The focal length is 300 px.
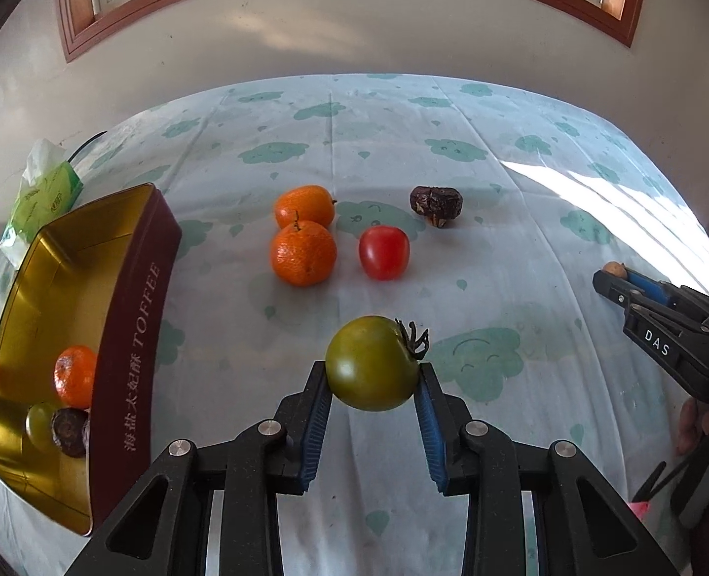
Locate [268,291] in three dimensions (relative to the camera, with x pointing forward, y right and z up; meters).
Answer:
(0.188, -0.055, -0.002)

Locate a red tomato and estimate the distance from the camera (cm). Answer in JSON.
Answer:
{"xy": [384, 252], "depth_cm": 17.5}

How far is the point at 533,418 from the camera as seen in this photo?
0.457 feet

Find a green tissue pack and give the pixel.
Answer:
(42, 194)

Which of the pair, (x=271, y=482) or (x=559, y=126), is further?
(x=559, y=126)

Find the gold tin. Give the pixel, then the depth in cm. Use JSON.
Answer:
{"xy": [138, 312], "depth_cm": 15.1}

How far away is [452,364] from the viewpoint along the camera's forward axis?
16.0 centimetres

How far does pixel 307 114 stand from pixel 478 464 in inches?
14.86

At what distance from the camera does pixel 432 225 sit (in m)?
0.218

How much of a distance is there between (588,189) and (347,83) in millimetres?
366

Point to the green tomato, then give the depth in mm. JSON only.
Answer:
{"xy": [371, 363], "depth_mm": 99}

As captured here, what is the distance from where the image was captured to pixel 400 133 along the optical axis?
29.6cm

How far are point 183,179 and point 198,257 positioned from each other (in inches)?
4.73

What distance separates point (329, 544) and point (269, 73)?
78.8 cm

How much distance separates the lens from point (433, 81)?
0.404 meters

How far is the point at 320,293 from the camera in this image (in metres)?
0.187

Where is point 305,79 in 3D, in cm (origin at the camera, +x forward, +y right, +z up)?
(40.0, -8.3, 33.3)

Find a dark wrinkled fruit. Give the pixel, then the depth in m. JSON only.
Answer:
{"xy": [437, 205], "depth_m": 0.197}

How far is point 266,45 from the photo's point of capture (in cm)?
49.9

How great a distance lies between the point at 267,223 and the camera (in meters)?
0.221

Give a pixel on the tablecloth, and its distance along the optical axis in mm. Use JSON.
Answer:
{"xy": [494, 233], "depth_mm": 215}

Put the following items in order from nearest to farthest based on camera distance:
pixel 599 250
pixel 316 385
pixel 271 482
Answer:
pixel 271 482
pixel 316 385
pixel 599 250
